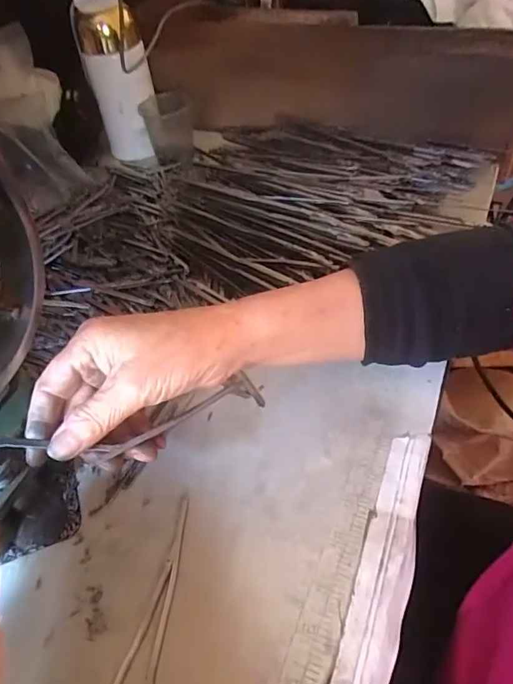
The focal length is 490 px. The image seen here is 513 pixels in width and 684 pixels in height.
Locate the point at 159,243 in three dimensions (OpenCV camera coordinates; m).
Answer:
(-0.090, -0.090, 0.446)

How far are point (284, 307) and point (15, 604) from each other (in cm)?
22.2

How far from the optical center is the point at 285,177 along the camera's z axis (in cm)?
49.2

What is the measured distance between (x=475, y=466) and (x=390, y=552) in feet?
1.097

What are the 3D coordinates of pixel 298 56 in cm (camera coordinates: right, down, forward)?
(4.9, -33.5, 57.7)

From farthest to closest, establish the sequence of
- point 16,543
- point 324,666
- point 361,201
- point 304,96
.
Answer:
point 304,96 → point 361,201 → point 16,543 → point 324,666

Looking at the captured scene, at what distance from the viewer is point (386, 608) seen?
247mm

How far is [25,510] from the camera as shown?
29.3cm

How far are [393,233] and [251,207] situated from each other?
0.129 metres

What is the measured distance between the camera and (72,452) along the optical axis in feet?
0.833

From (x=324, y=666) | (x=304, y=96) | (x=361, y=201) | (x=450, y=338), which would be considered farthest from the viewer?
(x=304, y=96)

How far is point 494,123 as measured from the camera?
0.543 metres

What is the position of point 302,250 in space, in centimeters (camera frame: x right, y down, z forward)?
(3.8, -7.6, 40.4)

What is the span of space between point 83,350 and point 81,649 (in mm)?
154

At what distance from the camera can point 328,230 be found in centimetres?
41.1

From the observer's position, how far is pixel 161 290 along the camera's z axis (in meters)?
0.417

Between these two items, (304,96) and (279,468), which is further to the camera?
(304,96)

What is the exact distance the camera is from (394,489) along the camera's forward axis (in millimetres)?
291

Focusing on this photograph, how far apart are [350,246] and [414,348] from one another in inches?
4.50

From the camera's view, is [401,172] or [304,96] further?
[304,96]

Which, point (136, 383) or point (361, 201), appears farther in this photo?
point (361, 201)

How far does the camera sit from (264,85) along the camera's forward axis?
2.070 ft

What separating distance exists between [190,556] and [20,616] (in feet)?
0.312
